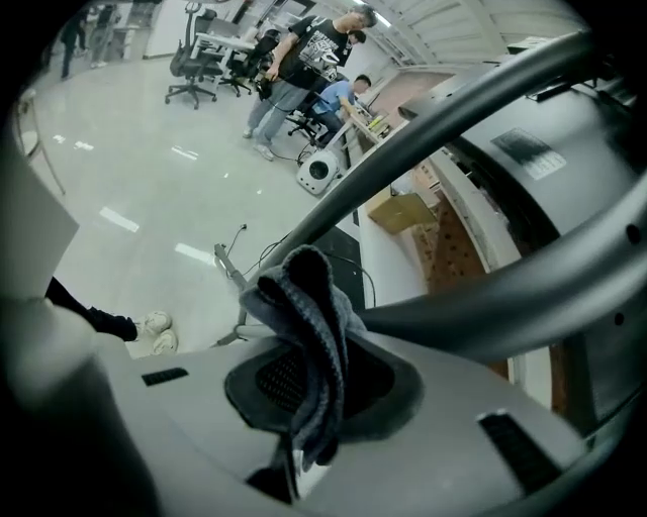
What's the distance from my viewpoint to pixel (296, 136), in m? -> Around 1.898 meters.
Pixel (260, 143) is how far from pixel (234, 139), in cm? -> Straight line: 28.2 centimeters.
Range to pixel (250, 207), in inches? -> 39.9 inches, roughly.
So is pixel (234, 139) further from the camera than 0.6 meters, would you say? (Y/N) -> Y
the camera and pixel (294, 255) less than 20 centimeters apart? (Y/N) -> Y
